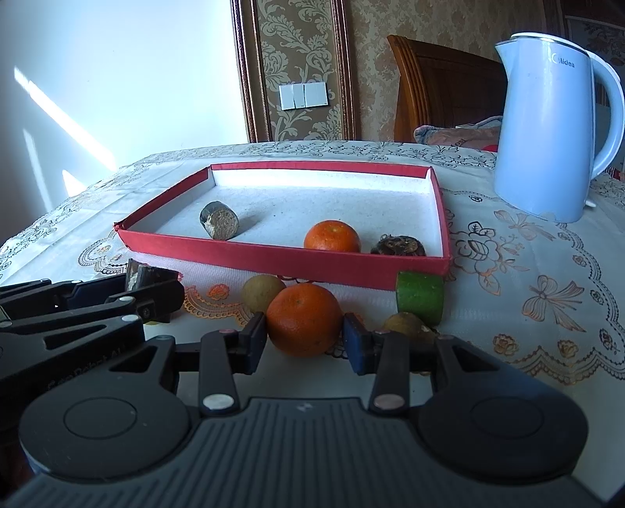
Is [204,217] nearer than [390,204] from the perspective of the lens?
Yes

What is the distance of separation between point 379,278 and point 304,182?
0.220m

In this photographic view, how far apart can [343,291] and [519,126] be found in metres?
0.308

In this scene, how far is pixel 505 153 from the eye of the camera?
0.303 m

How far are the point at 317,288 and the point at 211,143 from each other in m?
0.943

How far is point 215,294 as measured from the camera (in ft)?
0.726

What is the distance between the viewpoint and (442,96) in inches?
41.89

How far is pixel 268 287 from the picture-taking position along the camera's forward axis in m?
0.189

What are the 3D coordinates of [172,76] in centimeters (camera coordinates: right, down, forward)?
(-44.4, -57.5, 78.4)

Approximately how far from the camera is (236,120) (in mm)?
915

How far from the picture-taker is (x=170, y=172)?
1.866 ft

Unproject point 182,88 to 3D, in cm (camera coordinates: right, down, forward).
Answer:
(-41.0, -53.6, 81.9)

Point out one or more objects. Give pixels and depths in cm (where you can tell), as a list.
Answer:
- brown round fruit (263, 292): 18.7 cm
- tray (281, 262): 21.7 cm
- light blue kettle (547, 129)

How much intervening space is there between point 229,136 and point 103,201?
570 mm

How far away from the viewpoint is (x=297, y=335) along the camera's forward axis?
0.425ft

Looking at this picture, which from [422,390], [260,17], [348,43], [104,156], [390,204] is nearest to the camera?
[422,390]

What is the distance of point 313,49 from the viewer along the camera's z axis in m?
0.861

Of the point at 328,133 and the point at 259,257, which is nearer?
the point at 259,257
